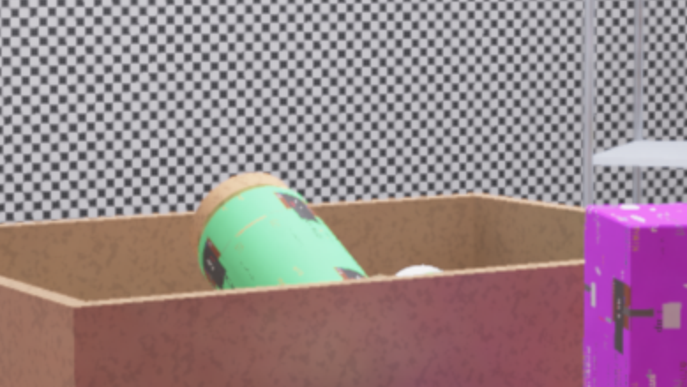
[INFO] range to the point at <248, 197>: 111.1 centimetres
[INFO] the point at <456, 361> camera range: 97.6 centimetres
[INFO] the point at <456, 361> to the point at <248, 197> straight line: 18.2 centimetres
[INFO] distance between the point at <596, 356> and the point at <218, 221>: 32.0 centimetres
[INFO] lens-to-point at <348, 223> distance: 128.2 centimetres
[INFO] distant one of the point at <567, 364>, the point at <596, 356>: The point at <567, 364>
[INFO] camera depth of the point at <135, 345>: 89.4 centimetres
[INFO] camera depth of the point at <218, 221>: 110.9 centimetres
